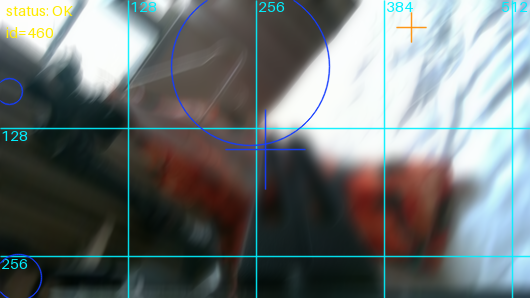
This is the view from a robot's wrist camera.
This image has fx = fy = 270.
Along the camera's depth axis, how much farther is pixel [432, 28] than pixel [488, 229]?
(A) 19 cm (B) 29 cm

(B) 29 cm

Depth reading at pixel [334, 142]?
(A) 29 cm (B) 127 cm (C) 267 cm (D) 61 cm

(D) 61 cm

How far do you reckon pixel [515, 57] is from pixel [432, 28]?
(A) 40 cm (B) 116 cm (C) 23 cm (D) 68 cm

(C) 23 cm

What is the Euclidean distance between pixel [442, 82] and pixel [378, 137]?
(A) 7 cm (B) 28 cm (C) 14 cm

(C) 14 cm

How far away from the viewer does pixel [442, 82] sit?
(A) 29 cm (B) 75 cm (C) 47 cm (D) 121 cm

(C) 47 cm

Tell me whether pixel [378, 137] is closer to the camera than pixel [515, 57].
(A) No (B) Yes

(A) No

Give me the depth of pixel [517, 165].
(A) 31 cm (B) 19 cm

(A) 31 cm

